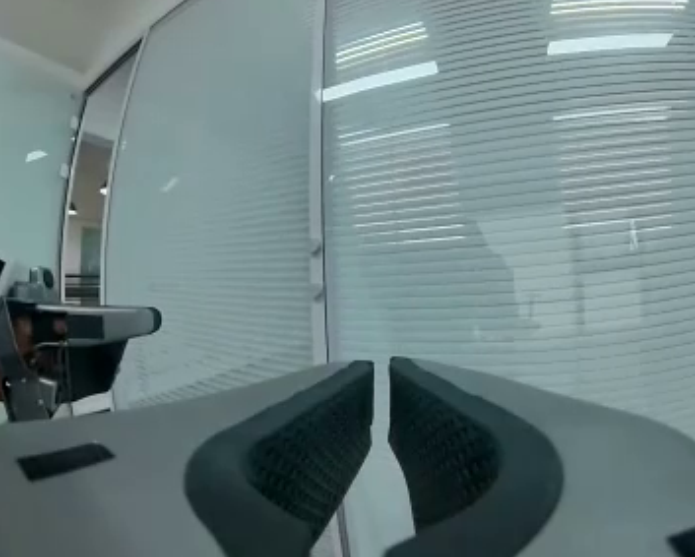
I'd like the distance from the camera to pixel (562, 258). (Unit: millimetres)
452 millimetres

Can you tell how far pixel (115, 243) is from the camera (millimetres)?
1113 millimetres

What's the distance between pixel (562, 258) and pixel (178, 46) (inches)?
61.0 inches

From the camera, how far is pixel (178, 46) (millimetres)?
956 millimetres

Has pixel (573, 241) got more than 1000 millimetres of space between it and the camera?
nope

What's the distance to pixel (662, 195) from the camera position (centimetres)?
35.2 centimetres

